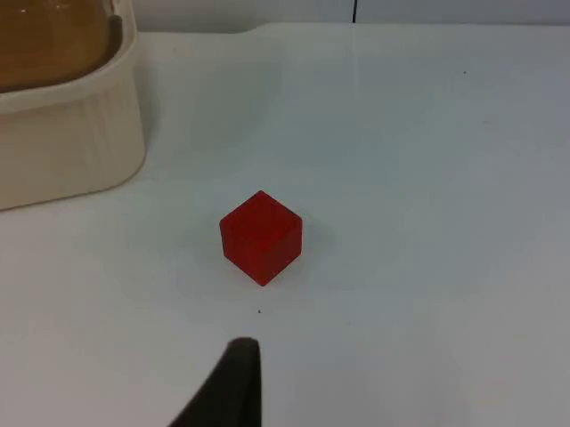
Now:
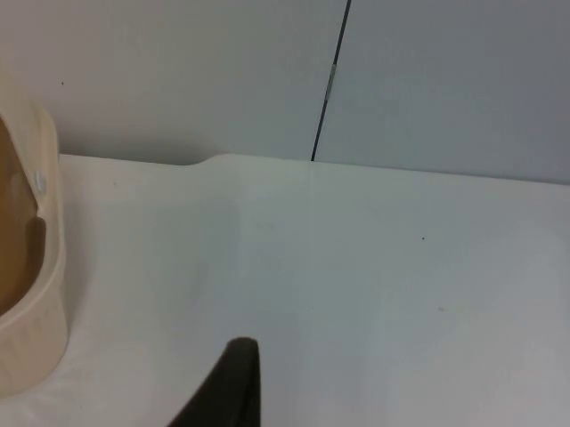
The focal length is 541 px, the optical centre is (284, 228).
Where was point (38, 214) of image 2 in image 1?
[115, 13]
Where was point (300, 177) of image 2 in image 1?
[342, 36]
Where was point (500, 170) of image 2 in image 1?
[536, 16]
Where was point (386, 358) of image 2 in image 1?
[431, 159]
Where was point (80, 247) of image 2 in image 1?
[148, 95]
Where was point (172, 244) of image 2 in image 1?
[228, 89]
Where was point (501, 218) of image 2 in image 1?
[540, 55]
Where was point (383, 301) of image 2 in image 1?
[426, 120]
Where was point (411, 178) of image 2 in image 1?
[449, 30]
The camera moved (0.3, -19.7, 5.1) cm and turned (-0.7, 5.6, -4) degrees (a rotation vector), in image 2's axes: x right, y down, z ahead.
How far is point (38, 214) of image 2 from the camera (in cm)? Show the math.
In image 1: (115, 13)
Lens distortion: small
With the camera's turn undone = (115, 13) rotated by (0.7, -5.6, 4) degrees = (70, -16)
Disparity in y = -16 - 214 = -230 px
Pixels from centre = -16 - 228 = -244 px
Depth = (focal length * move down - pixels from centre * move ahead) / disparity = (541 * (-19.7) - (-244) * 5.1) / (-230) = (-10657.7 - (-1244.4)) / (-230) = -9413.3 / (-230) = 40.9 cm
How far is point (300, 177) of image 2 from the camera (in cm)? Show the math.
In image 1: (342, 36)
Lens distortion: small
With the camera's turn undone = (342, 36) rotated by (0.7, -5.6, 4) degrees = (303, 33)
Disparity in y = 33 - 177 = -144 px
Pixels from centre = 33 - 228 = -195 px
Depth = (focal length * move down - pixels from centre * move ahead) / disparity = (541 * (-19.7) - (-195) * 5.1) / (-144) = (-10657.7 - (-994.5)) / (-144) = -9663.2 / (-144) = 67.1 cm
